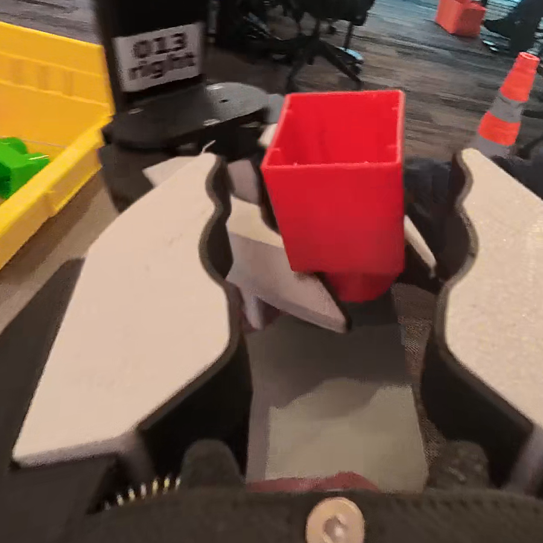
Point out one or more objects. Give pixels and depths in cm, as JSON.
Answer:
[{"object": "green block", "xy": [4, 160], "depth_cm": 39.9}, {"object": "orange cone", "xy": [509, 110], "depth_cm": 113.8}]

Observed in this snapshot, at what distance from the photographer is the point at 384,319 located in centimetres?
37.8

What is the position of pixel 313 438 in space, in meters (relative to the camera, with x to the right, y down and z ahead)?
(0.028, 0.095, 0.305)

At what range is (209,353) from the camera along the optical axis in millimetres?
76

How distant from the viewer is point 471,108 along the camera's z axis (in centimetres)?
266.7

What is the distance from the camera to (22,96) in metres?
0.459

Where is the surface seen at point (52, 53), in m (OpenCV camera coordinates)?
(-0.189, -0.196, 0.435)

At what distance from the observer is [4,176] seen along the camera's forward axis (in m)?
0.403

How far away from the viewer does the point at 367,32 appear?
350.2 centimetres

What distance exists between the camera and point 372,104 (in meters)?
0.120

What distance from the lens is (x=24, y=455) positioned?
0.225 ft

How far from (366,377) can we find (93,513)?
0.962 ft
